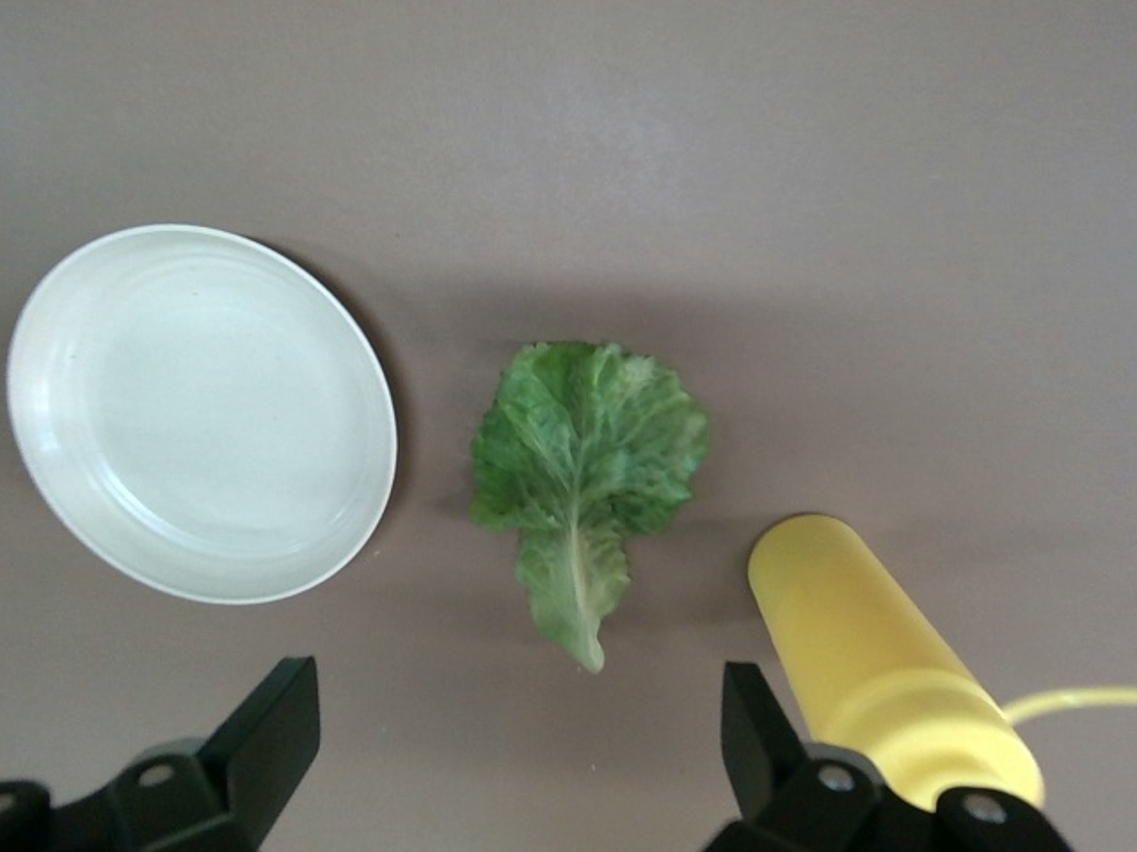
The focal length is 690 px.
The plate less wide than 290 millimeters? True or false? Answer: true
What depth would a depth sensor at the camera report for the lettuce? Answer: Somewhere near 349 millimeters.
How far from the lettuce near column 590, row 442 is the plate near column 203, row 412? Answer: Somewhere around 206 millimeters.
